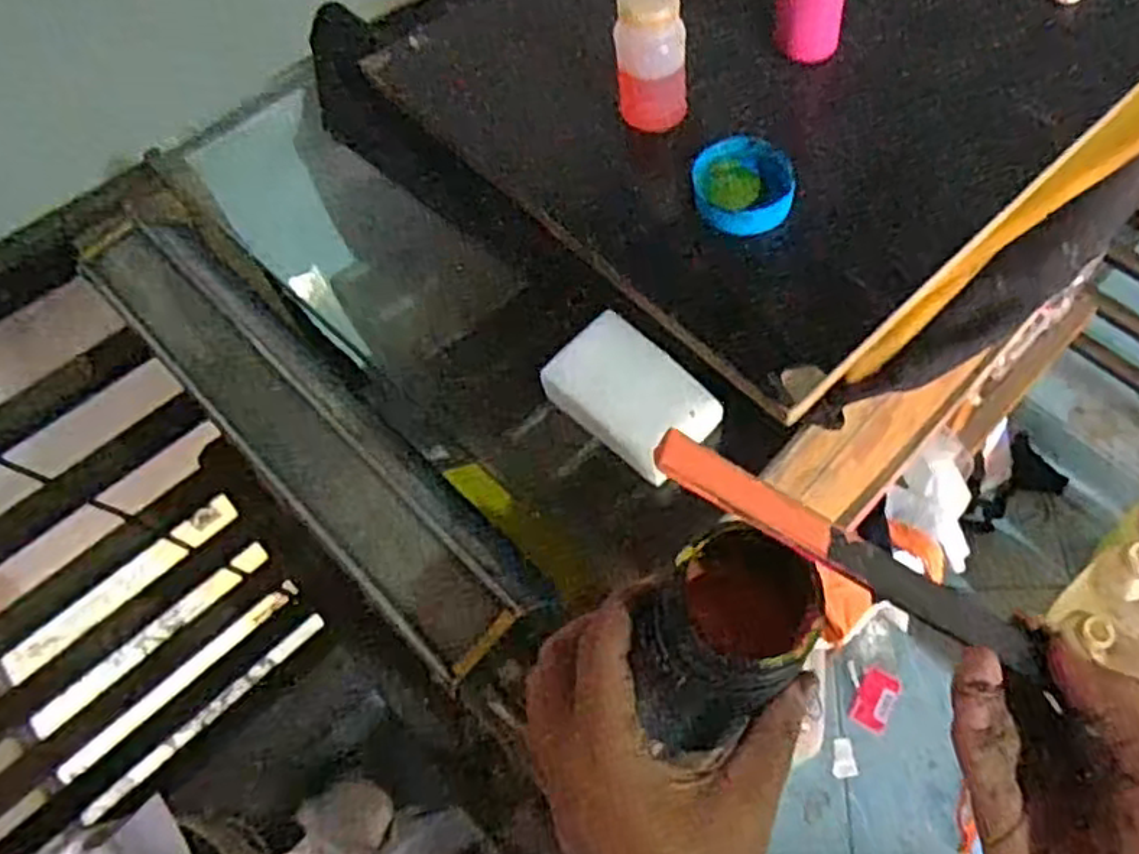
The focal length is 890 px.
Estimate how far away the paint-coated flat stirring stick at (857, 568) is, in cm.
28.3
